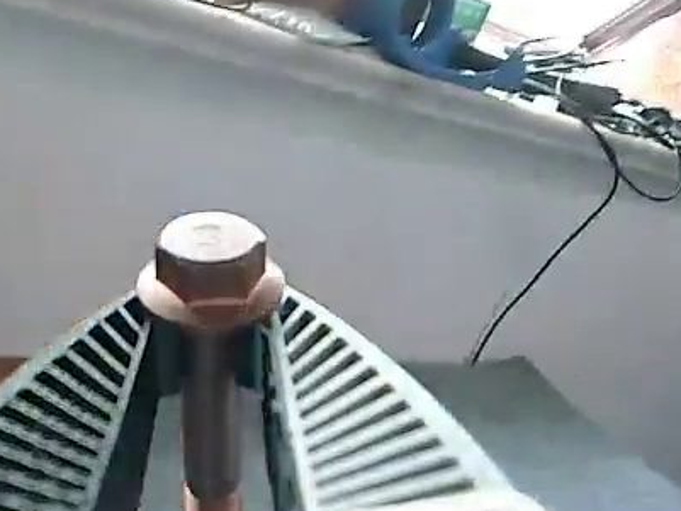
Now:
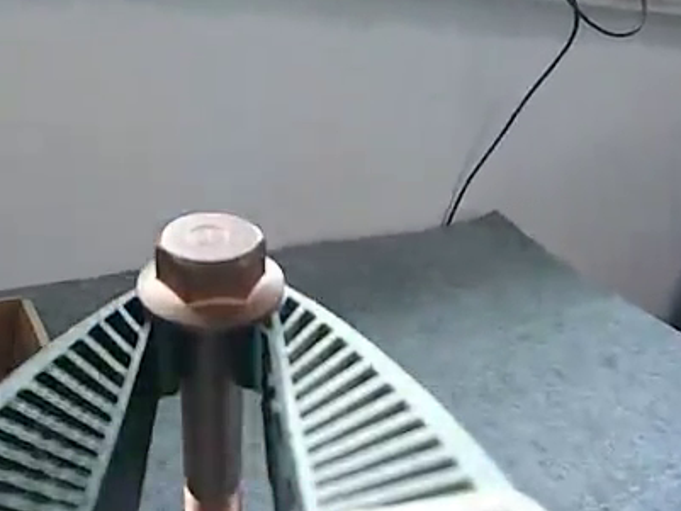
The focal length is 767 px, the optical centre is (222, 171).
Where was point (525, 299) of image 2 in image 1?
[547, 447]
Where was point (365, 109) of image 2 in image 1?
[408, 235]
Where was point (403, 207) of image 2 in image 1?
[432, 337]
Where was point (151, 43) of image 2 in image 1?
[221, 143]
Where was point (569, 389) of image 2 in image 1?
out of view
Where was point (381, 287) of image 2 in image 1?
hidden
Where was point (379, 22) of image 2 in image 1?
[430, 155]
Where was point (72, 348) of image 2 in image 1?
on the gripper
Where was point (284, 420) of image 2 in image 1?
on the gripper
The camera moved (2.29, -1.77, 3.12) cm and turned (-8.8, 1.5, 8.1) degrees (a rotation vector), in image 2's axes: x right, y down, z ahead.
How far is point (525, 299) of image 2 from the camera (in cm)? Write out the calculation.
In image 1: (547, 447)
Lens distortion: small
Corrected for the turn = (547, 447) rotated by (8.8, -1.5, -8.1) degrees = (538, 274)
Disparity in y = 274 - 299 = -25 px
Pixels from centre = 274 - 171 = 103 px
Depth = (focal length · move down - pixels from centre · move ahead) / disparity = (767 · (-1.77) - 103 · 3.12) / (-25) = (-1357.59 - 321.36) / (-25) = -1678.95 / (-25) = 67.2 cm
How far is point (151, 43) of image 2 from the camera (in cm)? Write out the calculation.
In image 1: (221, 143)
Lens distortion: small
Corrected for the turn = (221, 143) rotated by (8.8, -1.5, -8.1) degrees = (188, 26)
Disparity in x = 188 - 151 = 37 px
Pixels from centre = 188 - 222 = -34 px
Depth = (focal length · move right - pixels from centre · move ahead) / disparity = (767 · 2.29 - (-34) · 3.12) / 37 = (1756.43 - (-106.08)) / 37 = 1862.51 / 37 = 50.3 cm
